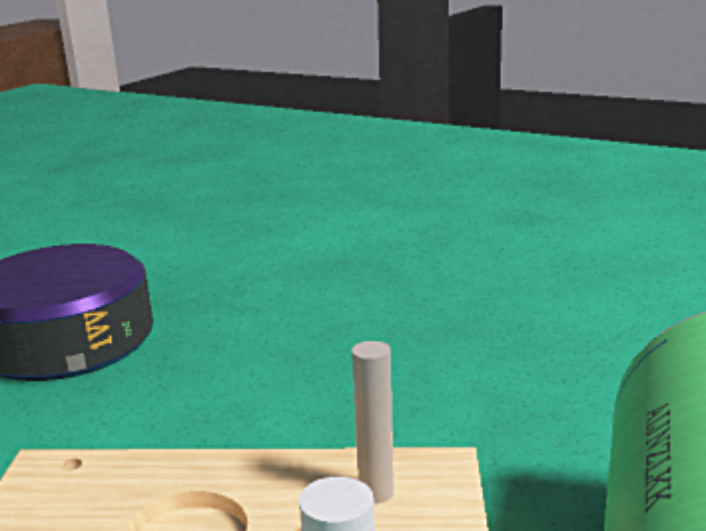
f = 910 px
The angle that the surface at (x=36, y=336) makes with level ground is 90 degrees.
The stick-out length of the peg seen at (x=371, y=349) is 2 in.
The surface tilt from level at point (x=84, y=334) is 90 degrees.
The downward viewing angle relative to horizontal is 22 degrees.
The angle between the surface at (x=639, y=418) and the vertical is 32 degrees.
